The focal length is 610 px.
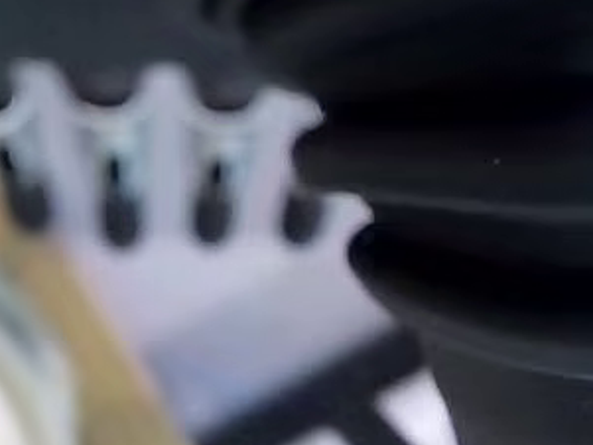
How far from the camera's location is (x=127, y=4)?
81mm

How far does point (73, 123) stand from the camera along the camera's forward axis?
0.158 meters

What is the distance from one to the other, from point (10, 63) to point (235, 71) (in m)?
0.033

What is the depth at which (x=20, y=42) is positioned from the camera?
0.286ft

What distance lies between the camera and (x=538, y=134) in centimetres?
6.4

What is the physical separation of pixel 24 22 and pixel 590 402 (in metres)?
0.089

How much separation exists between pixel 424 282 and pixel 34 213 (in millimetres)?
125

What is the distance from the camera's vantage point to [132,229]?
179 mm

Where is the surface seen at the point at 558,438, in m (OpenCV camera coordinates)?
(0.036, 0.030, 0.087)

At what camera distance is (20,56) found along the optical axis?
89 millimetres

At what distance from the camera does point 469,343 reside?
3.07 inches

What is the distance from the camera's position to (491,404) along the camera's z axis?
3.53 inches

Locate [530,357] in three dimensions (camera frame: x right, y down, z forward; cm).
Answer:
(2.6, 1.6, 7.4)

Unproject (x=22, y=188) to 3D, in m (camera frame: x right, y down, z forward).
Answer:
(-0.069, -0.009, 0.152)

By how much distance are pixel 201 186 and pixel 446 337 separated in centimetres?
8.8

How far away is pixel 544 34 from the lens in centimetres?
6.4

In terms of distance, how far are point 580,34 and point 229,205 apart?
0.363ft

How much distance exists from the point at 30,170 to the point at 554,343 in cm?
12.2
